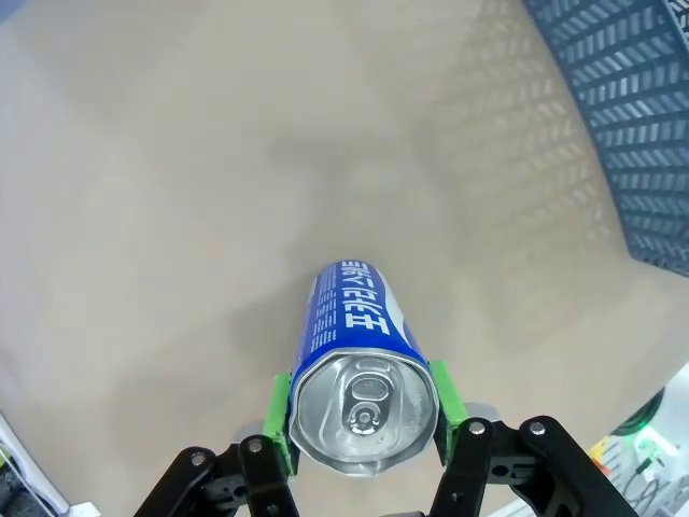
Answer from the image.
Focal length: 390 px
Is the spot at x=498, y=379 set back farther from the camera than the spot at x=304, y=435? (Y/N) Y
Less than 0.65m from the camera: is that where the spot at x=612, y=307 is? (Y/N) Y
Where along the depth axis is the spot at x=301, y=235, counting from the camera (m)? roughly 0.239m
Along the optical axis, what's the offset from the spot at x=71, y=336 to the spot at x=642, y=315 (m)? roughly 0.049m
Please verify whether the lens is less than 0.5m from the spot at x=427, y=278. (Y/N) Y
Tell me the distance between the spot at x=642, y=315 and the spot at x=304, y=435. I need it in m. roughly 0.322m
